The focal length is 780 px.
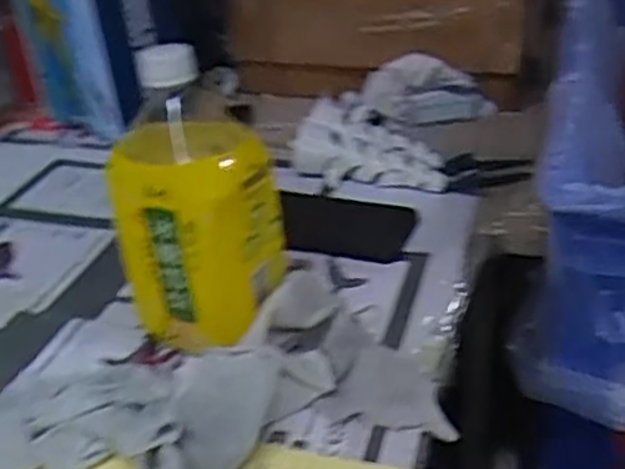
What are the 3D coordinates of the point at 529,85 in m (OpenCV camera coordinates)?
(0.237, -0.163, 0.856)

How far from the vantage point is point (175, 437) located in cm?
42.8

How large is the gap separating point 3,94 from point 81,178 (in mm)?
445

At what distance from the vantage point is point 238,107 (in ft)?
2.957

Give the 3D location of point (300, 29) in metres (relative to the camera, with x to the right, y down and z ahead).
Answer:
(-0.015, -0.243, 0.919)

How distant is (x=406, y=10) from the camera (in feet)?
2.596

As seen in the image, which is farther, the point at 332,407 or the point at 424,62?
the point at 424,62

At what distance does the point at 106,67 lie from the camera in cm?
80.2

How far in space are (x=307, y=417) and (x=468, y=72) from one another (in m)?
0.482

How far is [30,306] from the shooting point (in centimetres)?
60.2

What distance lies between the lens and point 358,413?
469mm

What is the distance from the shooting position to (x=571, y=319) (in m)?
0.526

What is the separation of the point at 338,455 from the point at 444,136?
1.544ft

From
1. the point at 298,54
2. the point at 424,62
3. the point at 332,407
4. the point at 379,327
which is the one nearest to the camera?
the point at 332,407

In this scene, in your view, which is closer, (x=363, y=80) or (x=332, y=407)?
(x=332, y=407)

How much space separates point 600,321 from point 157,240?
0.290 metres

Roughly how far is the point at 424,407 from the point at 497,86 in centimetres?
47.6

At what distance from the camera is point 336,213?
2.230 feet

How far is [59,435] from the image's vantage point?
1.434 ft

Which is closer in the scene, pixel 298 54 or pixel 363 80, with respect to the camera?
pixel 363 80

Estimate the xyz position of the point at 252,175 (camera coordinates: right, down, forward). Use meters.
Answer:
(-0.037, -0.036, 0.475)

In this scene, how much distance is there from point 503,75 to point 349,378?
1.508ft

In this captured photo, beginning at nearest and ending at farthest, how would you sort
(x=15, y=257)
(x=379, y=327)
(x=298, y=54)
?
(x=379, y=327) → (x=15, y=257) → (x=298, y=54)
